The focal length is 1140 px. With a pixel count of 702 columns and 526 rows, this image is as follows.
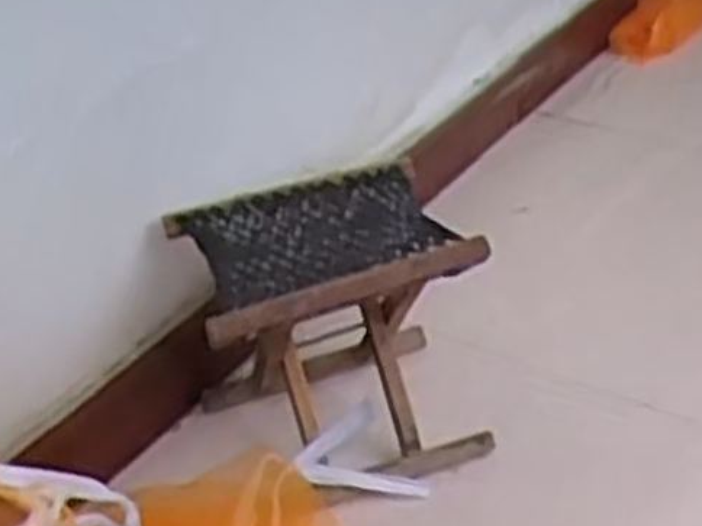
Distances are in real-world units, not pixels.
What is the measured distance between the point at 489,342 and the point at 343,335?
0.826ft

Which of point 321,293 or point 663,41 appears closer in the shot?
point 321,293

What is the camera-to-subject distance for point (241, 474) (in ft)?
3.943

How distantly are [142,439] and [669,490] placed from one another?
617 mm

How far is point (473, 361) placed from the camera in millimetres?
1437

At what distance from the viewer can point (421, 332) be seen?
1.434m

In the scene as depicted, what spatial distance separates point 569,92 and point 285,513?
3.925ft

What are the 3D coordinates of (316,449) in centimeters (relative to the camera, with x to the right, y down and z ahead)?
(-3.6, 19.7, 120.5)

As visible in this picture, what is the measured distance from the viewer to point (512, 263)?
1.675m

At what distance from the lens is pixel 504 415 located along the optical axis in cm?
139.3

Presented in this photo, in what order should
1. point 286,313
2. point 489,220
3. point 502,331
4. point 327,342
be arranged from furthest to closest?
point 489,220, point 502,331, point 327,342, point 286,313

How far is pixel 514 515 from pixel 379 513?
6.30 inches

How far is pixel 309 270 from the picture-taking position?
44.43 inches

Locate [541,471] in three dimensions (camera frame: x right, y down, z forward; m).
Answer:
(0.213, 0.233, 1.265)

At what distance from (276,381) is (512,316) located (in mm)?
409

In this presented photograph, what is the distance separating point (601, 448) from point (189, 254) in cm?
50.7

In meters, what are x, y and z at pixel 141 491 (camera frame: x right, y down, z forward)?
(-0.224, 0.245, 1.231)

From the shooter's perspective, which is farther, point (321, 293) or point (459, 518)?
point (459, 518)

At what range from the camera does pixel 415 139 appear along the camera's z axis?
5.760 feet

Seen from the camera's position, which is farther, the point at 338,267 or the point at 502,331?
the point at 502,331

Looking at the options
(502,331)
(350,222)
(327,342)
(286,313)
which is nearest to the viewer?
(286,313)

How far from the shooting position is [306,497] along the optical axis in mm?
1169

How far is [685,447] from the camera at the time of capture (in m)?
1.257
